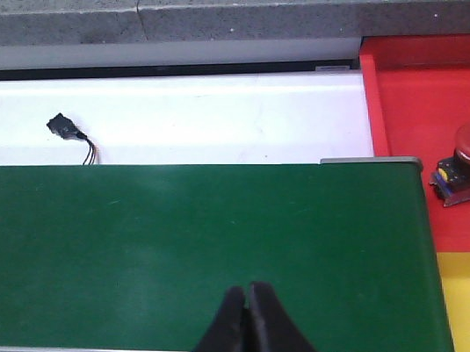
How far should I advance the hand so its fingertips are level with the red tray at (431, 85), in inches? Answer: about 14.4 in
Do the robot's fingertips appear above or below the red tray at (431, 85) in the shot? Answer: below
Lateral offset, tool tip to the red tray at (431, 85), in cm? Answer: 19.6 cm right
